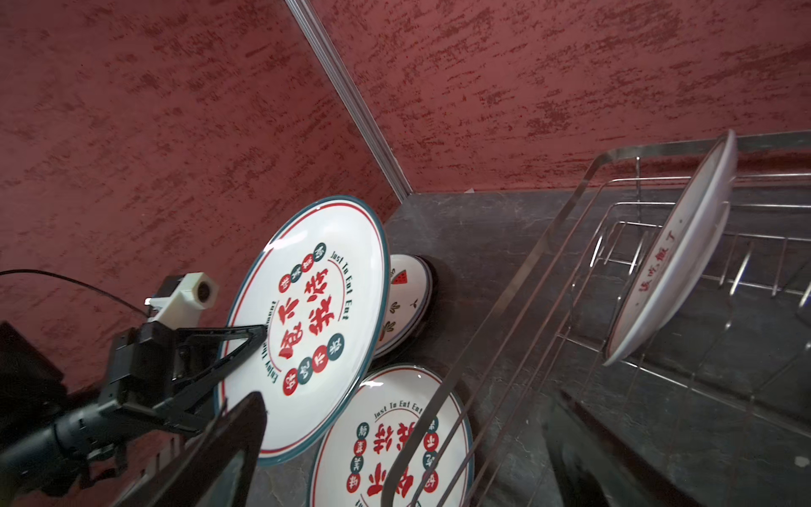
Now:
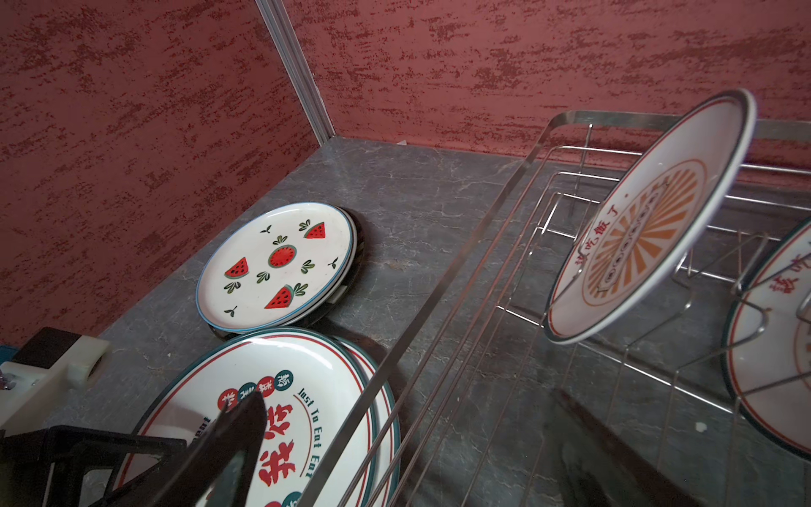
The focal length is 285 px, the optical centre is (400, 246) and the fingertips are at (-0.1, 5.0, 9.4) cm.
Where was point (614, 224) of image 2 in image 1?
[672, 250]
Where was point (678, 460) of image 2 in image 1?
[770, 494]
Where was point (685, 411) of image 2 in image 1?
[781, 444]
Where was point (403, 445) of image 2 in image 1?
[474, 448]
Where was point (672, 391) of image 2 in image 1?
[761, 422]
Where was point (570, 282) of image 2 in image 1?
[633, 309]
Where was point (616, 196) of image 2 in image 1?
[672, 222]
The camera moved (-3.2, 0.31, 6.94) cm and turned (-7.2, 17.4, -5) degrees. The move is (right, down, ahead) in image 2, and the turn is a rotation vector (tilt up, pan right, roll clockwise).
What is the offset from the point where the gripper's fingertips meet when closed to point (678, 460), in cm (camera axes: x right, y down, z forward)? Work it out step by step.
In image 1: (770, 494)
Lens distortion: small
Corrected for the turn = (770, 494) rotated by (7.2, -17.4, 5) degrees = (569, 407)
Shift in x = 569 - 678 = -109 px
Pixels from centre = 569 - 400 = 169 px
Depth = (focal length × move right - pixels from centre × move ahead) / shift = (285 × (-3.2) - 169 × 6.94) / (-109) = (-912 - 1172.86) / (-109) = -2084.86 / (-109) = 19.1 cm
Right of the camera ≈ 18.7 cm
Down from the camera ≈ 13.5 cm
Offset = (right, down, depth) - fingertips = (18.7, 13.5, 19.1) - (-0.1, 5.0, 9.4) = (18.8, 8.5, 9.7) cm
If I closed now, would that point be between the fingertips? no
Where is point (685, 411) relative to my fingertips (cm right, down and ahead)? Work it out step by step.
In image 1: (781, 444)
Lens distortion: small
Corrected for the turn = (781, 444) rotated by (7.2, -17.4, 5) degrees = (581, 374)
Shift in x = 581 - 685 = -104 px
Pixels from centre = 581 - 400 = 181 px
Depth = (focal length × move right - pixels from centre × move ahead) / shift = (285 × (-3.2) - 181 × 6.94) / (-104) = (-912 - 1256.14) / (-104) = -2168.14 / (-104) = 20.8 cm
Right of the camera ≈ 20.9 cm
Down from the camera ≈ 11.3 cm
Offset = (right, down, depth) - fingertips = (20.9, 11.3, 20.8) - (-0.1, 5.0, 9.4) = (21.0, 6.3, 11.4) cm
If I closed now, would that point be between the fingertips? no
